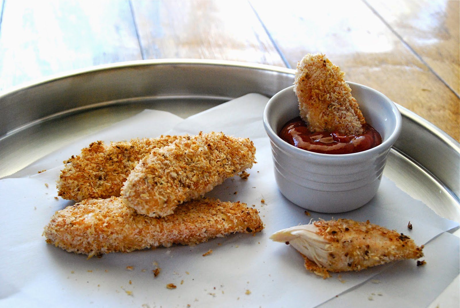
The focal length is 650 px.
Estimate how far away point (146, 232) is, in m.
0.336
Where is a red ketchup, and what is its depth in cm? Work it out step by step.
Position in the image: (328, 139)
Edges: (278, 134), (380, 143)
Size in pixels = √((380 - 278)² + (143 - 134)²) = 102 px
True size ≈ 5.6 cm
Distance from the camera = focal length × true size / size in pixels = 650 × 5.6 / 102 = 35.7 cm
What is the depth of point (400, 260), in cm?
33.0
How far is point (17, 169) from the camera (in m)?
0.392
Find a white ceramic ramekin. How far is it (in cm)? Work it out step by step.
Position in the image: (331, 169)
Edges: (274, 173), (399, 135)
Size in pixels = √((399 - 274)² + (173 - 135)²) = 131 px
True size ≈ 7.1 cm
Distance from the camera = focal length × true size / size in pixels = 650 × 7.1 / 131 = 35.2 cm
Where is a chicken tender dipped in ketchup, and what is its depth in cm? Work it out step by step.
Position in the image: (327, 112)
Edges: (302, 59), (347, 153)
Size in pixels = √((347 - 302)² + (153 - 59)²) = 104 px
True size ≈ 5.9 cm
Distance from the camera = focal length × true size / size in pixels = 650 × 5.9 / 104 = 36.9 cm
